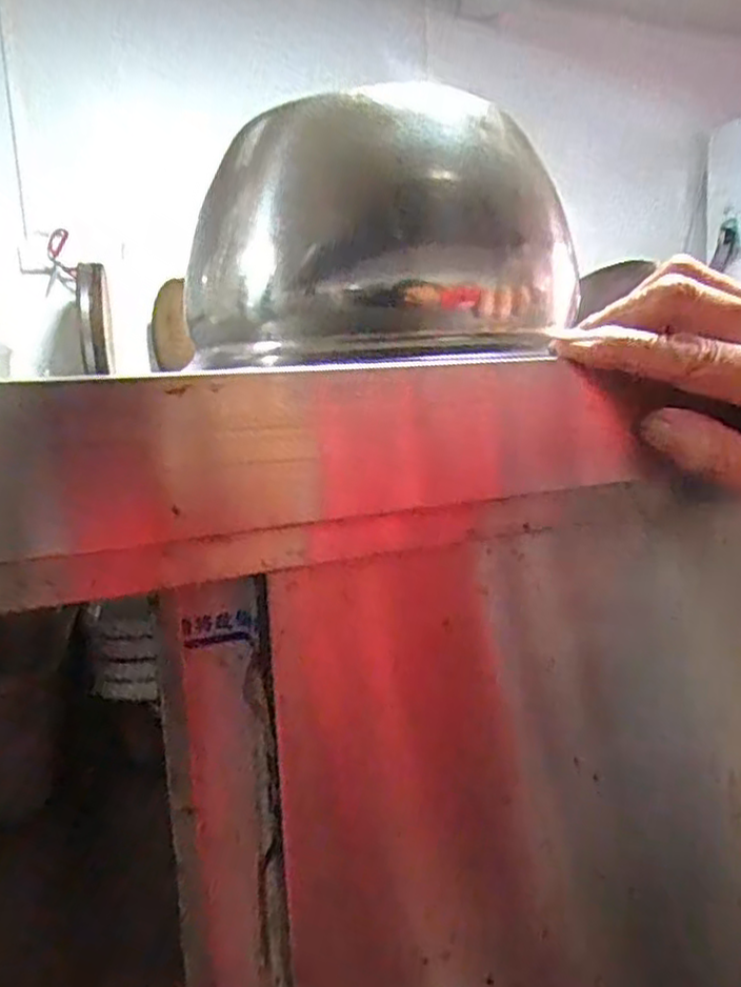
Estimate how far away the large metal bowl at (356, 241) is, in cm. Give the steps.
Endpoints: (188, 256), (575, 254)
Actual size ~ 22.4 cm
Size in the image = sqrt((575 - 188)**2 + (256 - 254)**2) = 387 px
Focal length ~ 770 px
Depth = focal length * actual size / size in the image = 770 * 22.4 / 387 = 44.6 cm
